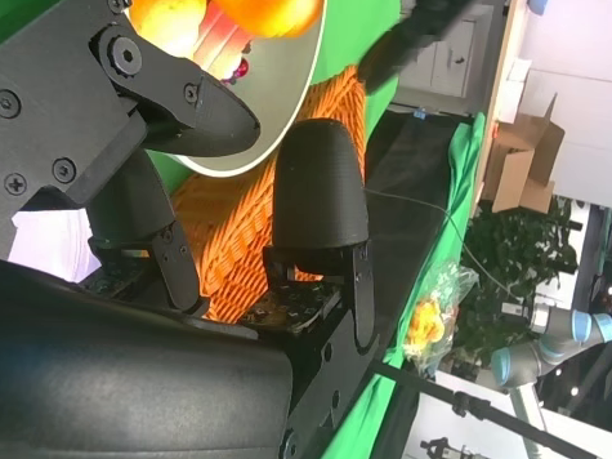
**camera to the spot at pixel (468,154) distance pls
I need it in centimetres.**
approx. 131 centimeters

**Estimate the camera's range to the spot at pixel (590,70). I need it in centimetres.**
approx. 214 centimeters

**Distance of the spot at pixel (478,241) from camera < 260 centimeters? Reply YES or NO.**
NO

